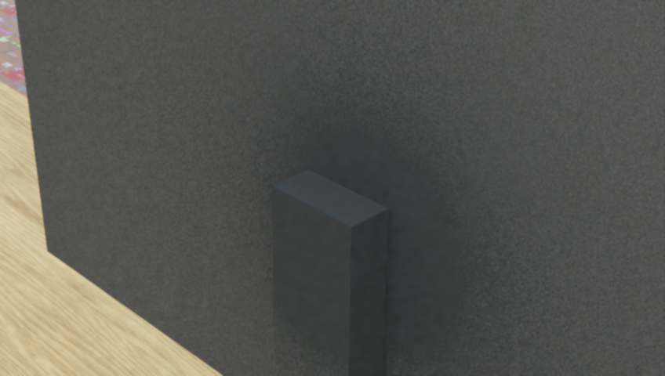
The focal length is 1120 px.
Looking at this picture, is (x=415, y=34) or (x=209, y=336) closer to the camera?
(x=415, y=34)

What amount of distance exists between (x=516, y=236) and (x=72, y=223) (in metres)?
0.397

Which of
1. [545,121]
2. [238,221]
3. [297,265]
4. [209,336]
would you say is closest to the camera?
[545,121]

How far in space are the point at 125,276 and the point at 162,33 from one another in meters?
0.198

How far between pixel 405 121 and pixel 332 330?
0.380ft

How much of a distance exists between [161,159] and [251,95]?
0.109m

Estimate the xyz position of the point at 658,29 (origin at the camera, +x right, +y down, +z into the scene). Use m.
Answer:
(0.115, -0.056, 0.394)

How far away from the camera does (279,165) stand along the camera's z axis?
0.582 m

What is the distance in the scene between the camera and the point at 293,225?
545 millimetres

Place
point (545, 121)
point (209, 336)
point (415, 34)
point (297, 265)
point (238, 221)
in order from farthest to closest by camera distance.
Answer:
point (209, 336) → point (238, 221) → point (297, 265) → point (415, 34) → point (545, 121)

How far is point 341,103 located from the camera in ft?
1.740

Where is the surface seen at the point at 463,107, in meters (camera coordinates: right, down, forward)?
(0.055, -0.034, 0.474)

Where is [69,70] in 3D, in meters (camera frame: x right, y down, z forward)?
(-0.167, -0.075, 0.709)

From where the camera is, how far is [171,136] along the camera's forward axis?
2.127 ft

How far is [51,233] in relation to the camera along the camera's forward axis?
2.648ft

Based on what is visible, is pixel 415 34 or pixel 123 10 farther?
pixel 123 10

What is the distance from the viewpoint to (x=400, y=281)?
21.35 inches

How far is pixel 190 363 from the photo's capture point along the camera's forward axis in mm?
876

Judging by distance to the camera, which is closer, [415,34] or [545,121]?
[545,121]

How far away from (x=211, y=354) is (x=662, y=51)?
38.9 cm

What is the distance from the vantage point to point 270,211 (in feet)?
1.971

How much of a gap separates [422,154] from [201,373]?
0.422m

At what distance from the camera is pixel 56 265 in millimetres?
999
